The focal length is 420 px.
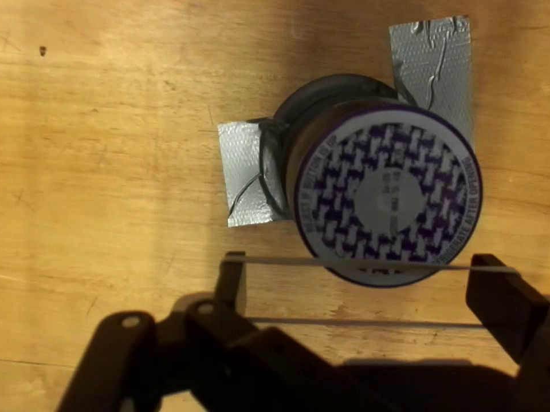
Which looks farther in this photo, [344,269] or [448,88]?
[448,88]

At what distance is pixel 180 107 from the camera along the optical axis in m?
0.272

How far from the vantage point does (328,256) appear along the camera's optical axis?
0.518ft

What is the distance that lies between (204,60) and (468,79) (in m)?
0.165

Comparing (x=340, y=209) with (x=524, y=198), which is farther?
(x=524, y=198)

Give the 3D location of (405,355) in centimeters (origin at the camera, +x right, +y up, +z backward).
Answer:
(9.6, -11.0, -30.8)

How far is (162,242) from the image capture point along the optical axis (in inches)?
11.55

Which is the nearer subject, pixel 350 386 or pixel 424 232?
pixel 350 386

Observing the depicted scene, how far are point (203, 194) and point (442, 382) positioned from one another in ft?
0.713

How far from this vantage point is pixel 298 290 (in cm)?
30.0

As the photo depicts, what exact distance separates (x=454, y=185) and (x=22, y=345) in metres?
0.321

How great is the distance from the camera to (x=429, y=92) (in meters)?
0.262

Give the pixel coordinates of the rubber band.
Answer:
(369, 323)

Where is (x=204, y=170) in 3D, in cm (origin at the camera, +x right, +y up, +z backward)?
(-4.7, 2.4, -28.1)

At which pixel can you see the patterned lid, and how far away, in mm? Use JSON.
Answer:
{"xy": [388, 200], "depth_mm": 152}

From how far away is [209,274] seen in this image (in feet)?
0.975

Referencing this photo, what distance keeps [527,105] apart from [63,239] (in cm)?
32.1

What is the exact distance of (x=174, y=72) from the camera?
26.8 cm

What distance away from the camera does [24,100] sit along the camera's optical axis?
276 mm
